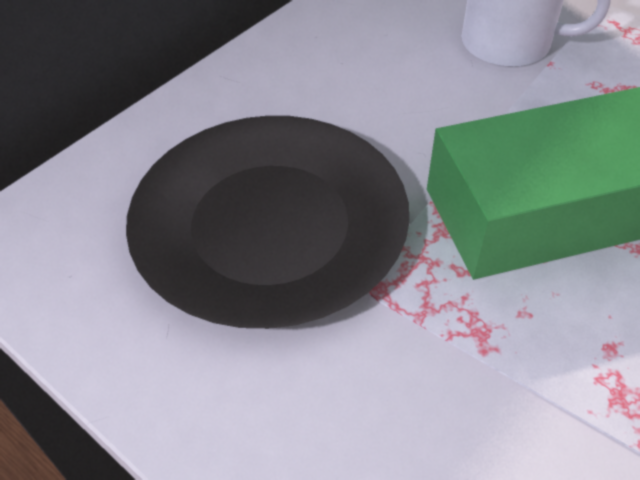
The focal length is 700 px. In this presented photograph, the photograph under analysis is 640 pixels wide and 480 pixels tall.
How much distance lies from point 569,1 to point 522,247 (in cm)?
33.9

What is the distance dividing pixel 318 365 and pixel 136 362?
111 mm

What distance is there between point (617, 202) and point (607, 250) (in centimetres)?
5.0

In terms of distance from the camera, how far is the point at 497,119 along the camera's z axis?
0.467m

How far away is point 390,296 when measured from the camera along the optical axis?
0.451 m

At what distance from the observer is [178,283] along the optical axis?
443 mm

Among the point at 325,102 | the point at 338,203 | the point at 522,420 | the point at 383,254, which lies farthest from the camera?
the point at 325,102

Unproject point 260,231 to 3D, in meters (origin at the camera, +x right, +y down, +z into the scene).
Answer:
(-0.041, -0.006, 0.482)

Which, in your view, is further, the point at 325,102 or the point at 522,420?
the point at 325,102

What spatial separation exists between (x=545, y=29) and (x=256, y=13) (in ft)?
0.929

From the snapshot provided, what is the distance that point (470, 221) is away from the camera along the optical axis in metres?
0.439

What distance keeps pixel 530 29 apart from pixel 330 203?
0.233 metres

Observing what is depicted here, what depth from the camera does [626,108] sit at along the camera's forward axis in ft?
1.548

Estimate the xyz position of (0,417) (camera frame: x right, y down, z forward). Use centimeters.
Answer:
(-58.0, 32.2, 126.6)

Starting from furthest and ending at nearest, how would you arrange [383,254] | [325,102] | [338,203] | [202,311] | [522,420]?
[325,102] → [338,203] → [383,254] → [202,311] → [522,420]

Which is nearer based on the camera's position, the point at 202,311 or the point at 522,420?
the point at 522,420

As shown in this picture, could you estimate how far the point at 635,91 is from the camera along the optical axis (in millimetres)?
483

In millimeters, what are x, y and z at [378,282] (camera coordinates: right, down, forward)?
(37, 27, 437)

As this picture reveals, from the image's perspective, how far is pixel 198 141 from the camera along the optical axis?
52.3 centimetres

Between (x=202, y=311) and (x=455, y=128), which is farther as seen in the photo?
(x=455, y=128)

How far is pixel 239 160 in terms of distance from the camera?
0.522m

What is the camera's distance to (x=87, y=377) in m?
0.420

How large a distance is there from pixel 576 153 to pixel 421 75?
0.626ft
